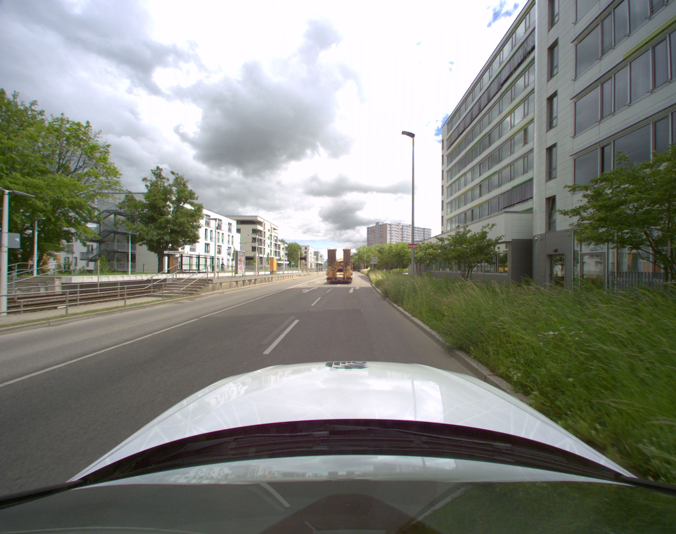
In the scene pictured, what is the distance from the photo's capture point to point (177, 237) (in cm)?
3011

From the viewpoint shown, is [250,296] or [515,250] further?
[515,250]

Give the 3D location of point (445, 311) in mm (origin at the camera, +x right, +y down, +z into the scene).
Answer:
(2127, 943, 5214)

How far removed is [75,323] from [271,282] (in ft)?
63.2

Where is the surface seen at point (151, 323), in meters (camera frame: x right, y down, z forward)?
(-5.51, 1.66, 7.28)

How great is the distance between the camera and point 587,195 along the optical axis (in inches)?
267

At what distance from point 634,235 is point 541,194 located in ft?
47.6

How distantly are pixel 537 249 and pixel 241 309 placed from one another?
1948 centimetres

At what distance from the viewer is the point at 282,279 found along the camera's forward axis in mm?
32375

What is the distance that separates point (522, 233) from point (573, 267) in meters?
6.09

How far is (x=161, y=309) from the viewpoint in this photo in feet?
32.7

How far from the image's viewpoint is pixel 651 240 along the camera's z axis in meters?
5.48

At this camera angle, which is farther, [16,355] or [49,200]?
[49,200]

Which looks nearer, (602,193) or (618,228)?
(618,228)

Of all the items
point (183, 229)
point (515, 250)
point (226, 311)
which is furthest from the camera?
point (183, 229)

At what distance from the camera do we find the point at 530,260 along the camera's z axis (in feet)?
65.7

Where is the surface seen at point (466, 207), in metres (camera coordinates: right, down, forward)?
(21.38, -9.88, 43.53)

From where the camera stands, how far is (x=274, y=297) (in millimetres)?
13650

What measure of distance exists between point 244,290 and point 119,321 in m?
11.0

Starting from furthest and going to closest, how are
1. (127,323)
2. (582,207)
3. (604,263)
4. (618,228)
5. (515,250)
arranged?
(515,250) > (604,263) > (127,323) > (582,207) > (618,228)

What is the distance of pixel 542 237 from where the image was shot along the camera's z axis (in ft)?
56.0

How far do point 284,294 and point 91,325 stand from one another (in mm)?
8788

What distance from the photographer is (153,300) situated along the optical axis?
12625mm
